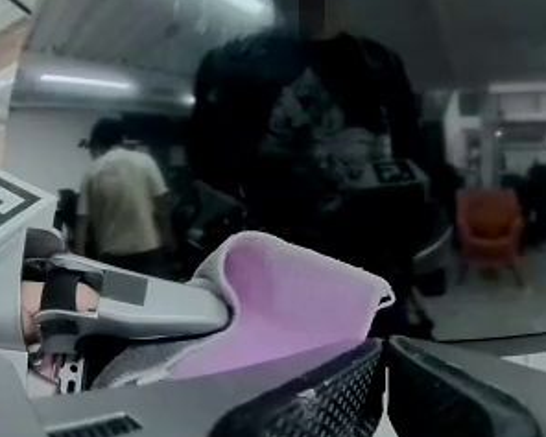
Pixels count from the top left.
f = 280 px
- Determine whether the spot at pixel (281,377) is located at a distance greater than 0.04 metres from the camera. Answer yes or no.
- Yes.
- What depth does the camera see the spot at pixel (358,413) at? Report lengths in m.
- 0.09 metres.
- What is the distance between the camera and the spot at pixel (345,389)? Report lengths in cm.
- 8 centimetres.
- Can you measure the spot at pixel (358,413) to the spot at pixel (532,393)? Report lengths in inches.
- 2 inches.
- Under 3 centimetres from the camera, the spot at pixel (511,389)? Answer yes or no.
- No.
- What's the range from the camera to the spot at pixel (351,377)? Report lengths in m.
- 0.08 metres.
